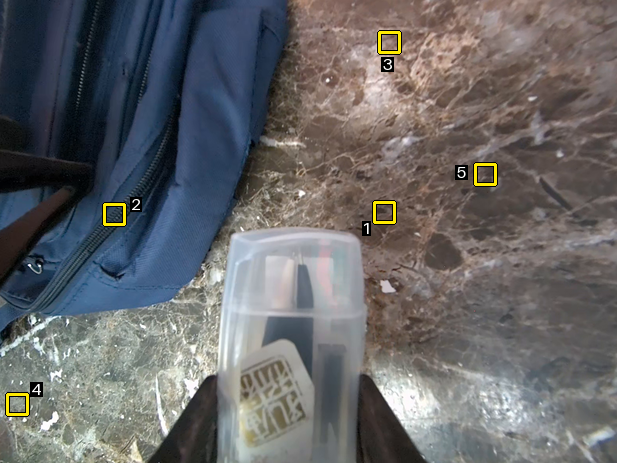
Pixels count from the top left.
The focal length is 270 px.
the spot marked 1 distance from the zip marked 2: 13.7 cm
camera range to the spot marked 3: 14.8 cm
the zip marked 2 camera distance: 12.1 cm
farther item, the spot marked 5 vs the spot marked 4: The spot marked 4
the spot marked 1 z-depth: 14.5 cm
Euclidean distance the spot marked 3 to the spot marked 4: 43.8 cm
